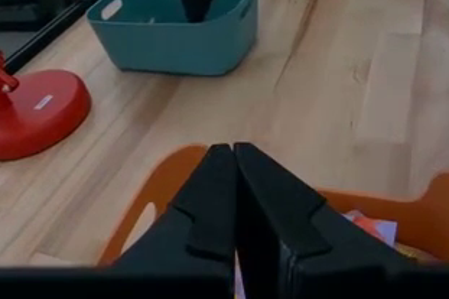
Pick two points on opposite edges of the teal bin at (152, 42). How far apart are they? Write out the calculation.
Actual span ≈ 19.8 cm
Edges: (93, 28), (256, 22)
Span in pixels = √((256 - 93)² + (28 - 22)²) = 163 px
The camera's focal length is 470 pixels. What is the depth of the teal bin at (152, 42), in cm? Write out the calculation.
Distance = focal length · actual span / span in pixels = 470 · 19.8 / 163 = 57.1 cm
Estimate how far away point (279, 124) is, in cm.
45.6
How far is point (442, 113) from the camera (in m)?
0.418
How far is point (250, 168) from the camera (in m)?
0.089
